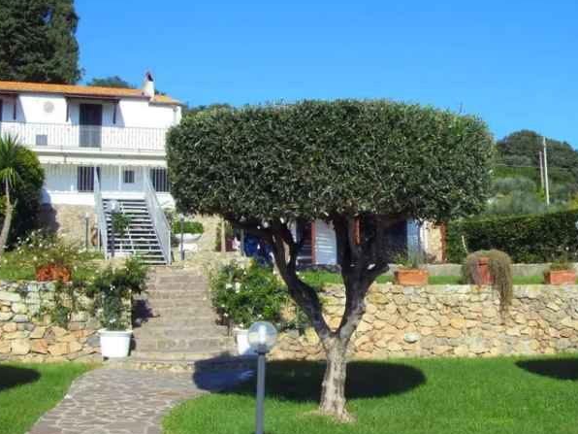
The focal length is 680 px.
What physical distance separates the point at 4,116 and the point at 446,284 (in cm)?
2199

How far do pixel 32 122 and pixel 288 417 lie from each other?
77.1ft

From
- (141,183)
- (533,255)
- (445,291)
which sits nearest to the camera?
(445,291)

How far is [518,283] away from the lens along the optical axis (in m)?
17.2

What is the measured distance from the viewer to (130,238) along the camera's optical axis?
21637 mm

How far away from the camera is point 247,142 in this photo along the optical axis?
25.0 ft

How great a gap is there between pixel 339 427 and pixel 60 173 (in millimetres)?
22664

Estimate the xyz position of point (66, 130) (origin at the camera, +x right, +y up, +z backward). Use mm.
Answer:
(-9194, 3565, -28300)

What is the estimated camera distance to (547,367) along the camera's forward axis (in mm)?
12610

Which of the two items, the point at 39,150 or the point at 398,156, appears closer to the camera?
the point at 398,156

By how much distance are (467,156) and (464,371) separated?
222 inches

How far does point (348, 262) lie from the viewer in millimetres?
8810

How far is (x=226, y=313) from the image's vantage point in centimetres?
1392

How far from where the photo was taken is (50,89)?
29702mm

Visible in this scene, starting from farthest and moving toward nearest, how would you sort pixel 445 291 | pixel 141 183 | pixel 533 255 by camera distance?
1. pixel 141 183
2. pixel 533 255
3. pixel 445 291

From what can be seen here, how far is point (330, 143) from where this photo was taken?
7.41m

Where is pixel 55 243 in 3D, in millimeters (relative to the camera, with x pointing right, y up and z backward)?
(-5214, -586, -15294)

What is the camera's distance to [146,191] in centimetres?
2429

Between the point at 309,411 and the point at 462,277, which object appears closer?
the point at 309,411

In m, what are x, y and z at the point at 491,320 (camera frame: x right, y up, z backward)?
(4.30, -2.21, -14.57)

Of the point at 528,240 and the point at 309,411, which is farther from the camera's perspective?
the point at 528,240

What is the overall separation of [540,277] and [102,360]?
40.7 feet

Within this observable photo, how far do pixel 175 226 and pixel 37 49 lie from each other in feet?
75.3
